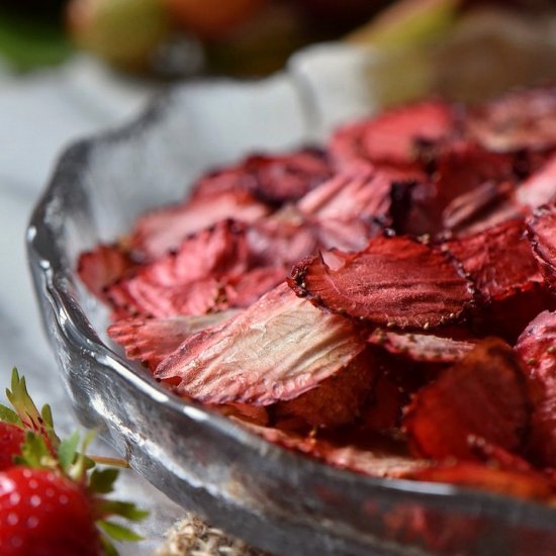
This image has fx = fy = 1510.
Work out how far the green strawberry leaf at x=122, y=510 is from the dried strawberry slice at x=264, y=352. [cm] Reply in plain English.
That's roughly 3.3 cm.
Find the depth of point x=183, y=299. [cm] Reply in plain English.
26.1 cm or so.
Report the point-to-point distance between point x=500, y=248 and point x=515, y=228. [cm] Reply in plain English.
Just about 0.6 cm.
